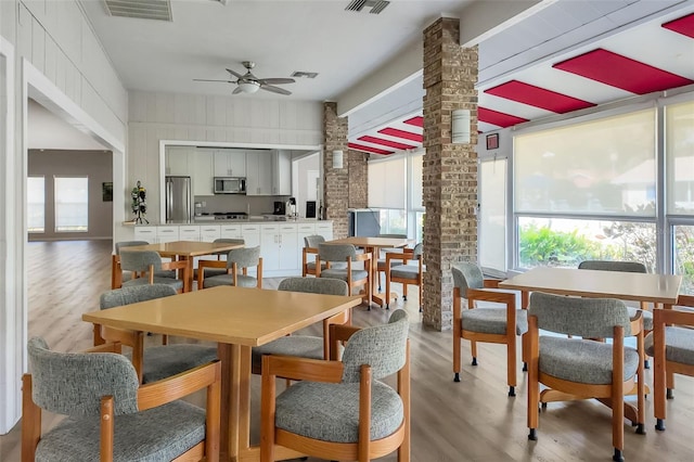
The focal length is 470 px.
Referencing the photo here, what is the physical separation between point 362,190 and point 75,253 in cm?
836

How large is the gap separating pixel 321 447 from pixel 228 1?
4.57 meters

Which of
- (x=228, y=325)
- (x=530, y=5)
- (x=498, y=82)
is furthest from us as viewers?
(x=498, y=82)

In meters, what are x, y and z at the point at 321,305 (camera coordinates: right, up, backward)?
(-0.13, -0.39, -2.46)

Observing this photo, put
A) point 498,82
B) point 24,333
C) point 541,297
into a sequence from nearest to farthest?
point 541,297
point 24,333
point 498,82

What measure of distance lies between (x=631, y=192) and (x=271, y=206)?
27.6ft

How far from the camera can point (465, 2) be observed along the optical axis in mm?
4781

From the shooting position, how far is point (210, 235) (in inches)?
332

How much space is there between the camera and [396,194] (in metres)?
13.0

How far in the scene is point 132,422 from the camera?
1814 mm

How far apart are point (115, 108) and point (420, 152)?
275 inches

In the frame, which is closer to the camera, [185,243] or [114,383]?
[114,383]

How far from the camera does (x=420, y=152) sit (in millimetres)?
11734

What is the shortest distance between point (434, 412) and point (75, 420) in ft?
6.88

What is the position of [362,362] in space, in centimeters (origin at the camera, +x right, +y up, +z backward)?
(6, -49, -176)

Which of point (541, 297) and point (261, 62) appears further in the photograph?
point (261, 62)

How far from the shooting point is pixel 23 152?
3.16 meters

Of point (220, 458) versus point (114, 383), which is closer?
point (114, 383)

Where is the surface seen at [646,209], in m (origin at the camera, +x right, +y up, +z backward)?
(3.83, 0.27, -6.04)

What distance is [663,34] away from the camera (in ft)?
15.5

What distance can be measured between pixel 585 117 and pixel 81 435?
7271mm

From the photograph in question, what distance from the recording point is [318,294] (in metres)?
2.82

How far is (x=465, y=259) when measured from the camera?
5168mm
